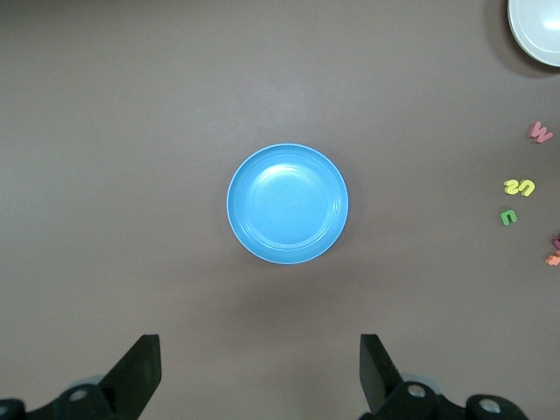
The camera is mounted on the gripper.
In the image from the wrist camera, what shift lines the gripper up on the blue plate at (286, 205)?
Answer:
2 centimetres right / 4 centimetres up.
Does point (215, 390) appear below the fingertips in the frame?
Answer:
Yes.
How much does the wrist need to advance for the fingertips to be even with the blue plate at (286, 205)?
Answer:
Around 41 centimetres.
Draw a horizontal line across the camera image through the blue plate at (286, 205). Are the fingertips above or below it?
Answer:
Below.
